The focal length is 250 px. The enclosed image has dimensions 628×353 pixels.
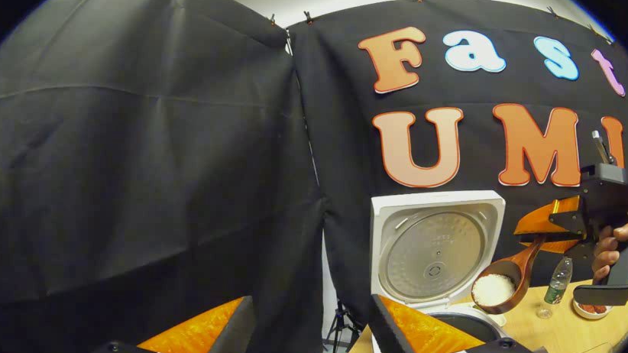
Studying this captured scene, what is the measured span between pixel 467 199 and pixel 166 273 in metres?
0.619

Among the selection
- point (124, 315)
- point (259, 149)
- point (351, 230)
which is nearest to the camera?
point (124, 315)

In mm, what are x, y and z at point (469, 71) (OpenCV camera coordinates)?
(573, -461, 693)

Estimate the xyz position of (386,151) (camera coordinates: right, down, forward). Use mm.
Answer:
(281, -113, 911)

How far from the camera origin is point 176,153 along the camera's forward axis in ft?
1.636

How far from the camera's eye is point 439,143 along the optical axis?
2.601 feet

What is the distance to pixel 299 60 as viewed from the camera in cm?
106.7

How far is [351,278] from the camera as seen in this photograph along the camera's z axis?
1051mm

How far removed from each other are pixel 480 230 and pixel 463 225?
42mm

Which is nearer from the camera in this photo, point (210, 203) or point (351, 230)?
point (210, 203)

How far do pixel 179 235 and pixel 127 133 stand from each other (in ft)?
0.928

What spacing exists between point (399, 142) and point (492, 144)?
14.07 inches

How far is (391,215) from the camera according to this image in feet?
1.187

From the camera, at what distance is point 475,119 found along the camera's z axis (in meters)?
0.701

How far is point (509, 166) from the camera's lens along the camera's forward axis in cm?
63.7

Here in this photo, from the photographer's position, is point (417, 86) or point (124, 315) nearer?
point (124, 315)

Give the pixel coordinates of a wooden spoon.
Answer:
[499,286]

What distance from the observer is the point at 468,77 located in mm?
698
